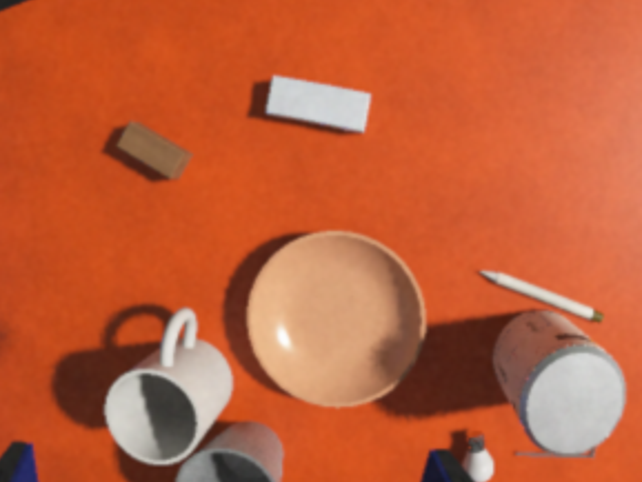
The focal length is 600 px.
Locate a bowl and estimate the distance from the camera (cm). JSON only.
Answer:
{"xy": [336, 318], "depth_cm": 46.5}

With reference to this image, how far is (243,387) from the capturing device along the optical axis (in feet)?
1.584

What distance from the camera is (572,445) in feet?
1.143

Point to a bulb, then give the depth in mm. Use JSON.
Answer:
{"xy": [478, 458], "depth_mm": 445}

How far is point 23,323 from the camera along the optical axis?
1.638 ft

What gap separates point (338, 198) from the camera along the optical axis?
1.508 feet

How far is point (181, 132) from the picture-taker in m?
0.467

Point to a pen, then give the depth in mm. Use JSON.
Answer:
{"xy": [545, 296], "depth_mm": 442}

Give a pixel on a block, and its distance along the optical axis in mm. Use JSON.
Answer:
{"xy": [318, 103], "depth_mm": 435}

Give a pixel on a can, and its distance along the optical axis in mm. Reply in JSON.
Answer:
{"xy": [558, 383], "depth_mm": 346}

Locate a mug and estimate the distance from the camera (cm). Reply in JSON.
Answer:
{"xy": [161, 405], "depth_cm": 48.5}

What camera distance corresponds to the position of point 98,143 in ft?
1.556

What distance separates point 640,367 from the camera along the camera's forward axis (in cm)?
44.6
